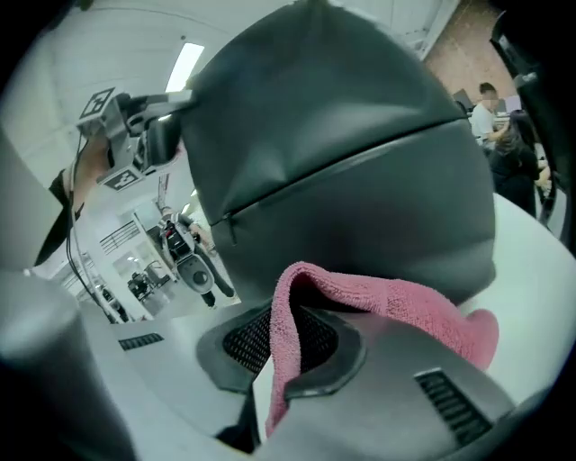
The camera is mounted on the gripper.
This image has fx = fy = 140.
The distance between the lens and point [179, 200] is 474 cm.
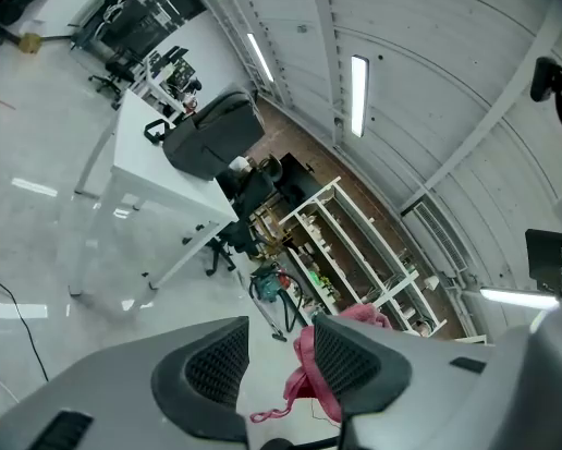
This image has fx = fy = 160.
The distance between the lens and point [245, 269] is 222 cm.
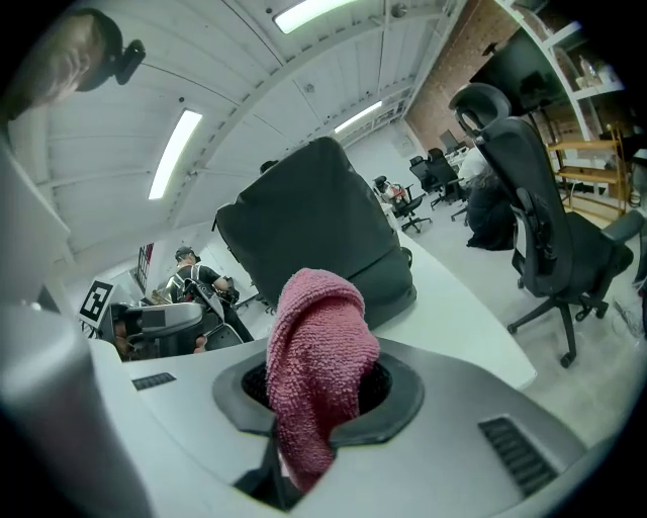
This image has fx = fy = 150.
The distance between the lens and point [200, 269] is 118 cm.
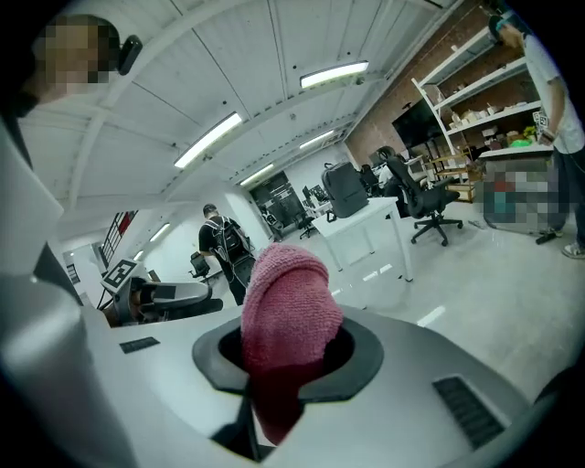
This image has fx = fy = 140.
The distance between the lens and point [260, 249] is 426 cm.
